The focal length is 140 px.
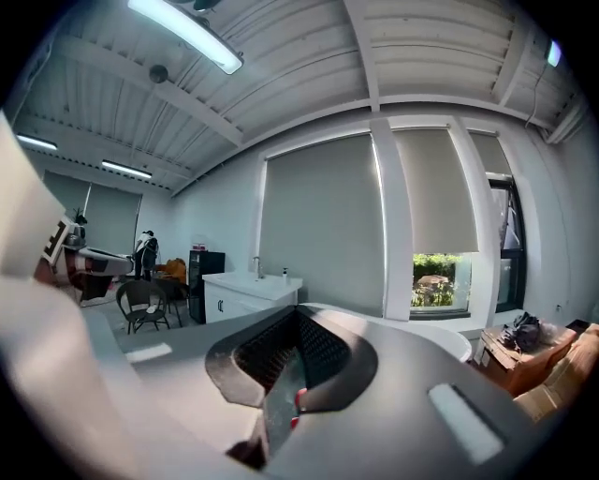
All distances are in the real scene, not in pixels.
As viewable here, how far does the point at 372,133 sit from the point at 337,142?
0.47m

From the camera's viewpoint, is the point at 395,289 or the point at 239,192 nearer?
the point at 395,289

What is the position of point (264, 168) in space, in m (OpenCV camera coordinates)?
(-0.524, -1.090, 2.055)

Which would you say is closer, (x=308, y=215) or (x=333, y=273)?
(x=333, y=273)

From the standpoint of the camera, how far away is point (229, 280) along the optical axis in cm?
129.8

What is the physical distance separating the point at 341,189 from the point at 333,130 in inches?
30.84

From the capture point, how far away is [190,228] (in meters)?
2.80

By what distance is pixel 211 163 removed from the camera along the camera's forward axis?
2349mm

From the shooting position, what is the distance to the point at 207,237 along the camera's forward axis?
2261 millimetres

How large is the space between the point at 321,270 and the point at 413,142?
1795 mm

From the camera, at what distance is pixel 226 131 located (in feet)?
5.32

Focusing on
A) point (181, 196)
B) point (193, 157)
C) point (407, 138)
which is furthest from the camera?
point (181, 196)

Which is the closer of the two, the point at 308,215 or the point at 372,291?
the point at 372,291

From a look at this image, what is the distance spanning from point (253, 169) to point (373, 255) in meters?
1.99

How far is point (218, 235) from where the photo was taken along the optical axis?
7.140 feet

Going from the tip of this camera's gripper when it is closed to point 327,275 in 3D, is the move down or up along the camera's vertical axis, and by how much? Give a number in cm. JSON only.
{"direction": "down", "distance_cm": 34.5}

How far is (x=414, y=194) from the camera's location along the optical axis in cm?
114.1

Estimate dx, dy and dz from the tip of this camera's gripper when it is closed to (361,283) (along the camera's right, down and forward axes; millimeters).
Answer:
(641, 400, 1193)

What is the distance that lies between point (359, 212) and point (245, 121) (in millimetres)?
1987

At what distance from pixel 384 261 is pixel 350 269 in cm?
34.2

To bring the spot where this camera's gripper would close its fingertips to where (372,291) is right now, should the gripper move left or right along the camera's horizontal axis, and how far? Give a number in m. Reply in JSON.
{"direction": "right", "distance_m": 0.733}

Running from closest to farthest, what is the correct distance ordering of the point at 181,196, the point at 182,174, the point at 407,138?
the point at 407,138
the point at 182,174
the point at 181,196

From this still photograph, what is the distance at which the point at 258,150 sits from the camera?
1.98m

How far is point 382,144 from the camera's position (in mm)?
1179

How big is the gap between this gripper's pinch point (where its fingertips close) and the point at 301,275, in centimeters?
153.5

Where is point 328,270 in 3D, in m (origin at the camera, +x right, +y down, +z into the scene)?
(0.330, 0.346, 1.462)

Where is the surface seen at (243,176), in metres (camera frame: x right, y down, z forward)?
(-0.852, -0.965, 2.050)
